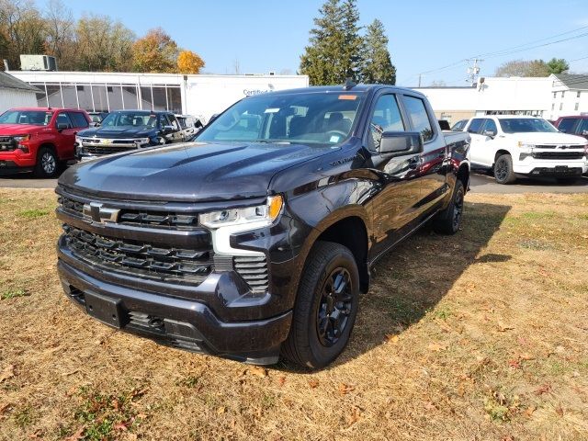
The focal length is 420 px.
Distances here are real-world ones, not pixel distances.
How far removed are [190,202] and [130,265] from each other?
0.56 metres

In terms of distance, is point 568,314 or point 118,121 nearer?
point 568,314

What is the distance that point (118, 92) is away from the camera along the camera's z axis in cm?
3425

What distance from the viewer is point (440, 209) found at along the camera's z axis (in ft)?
17.9

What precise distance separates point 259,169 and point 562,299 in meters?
3.35

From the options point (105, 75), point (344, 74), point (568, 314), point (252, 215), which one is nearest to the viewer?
point (252, 215)

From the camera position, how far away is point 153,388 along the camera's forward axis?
2.64 m

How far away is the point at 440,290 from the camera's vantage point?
4.12 m

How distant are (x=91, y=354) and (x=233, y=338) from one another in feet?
4.81

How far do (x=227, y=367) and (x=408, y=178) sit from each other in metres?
2.26

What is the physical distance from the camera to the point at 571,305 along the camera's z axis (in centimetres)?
382

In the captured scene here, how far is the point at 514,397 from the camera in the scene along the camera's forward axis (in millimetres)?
2564

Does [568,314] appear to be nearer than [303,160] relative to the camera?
No

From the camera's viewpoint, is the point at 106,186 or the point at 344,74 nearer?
the point at 106,186

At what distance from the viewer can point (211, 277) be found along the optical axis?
6.94ft

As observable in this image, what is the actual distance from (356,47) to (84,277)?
202 feet

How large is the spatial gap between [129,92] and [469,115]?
112 ft

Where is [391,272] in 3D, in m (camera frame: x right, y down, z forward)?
(1.06, 0.56, 4.55)

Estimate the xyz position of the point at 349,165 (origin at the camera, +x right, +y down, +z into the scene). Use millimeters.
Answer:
(377, -371, 2844)

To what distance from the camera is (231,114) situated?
13.2 ft

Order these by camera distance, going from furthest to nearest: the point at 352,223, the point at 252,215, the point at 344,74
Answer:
the point at 344,74 > the point at 352,223 > the point at 252,215

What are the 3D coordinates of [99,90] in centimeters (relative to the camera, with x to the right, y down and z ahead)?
(-1576, -1054, 3400)

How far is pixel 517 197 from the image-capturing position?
920 cm
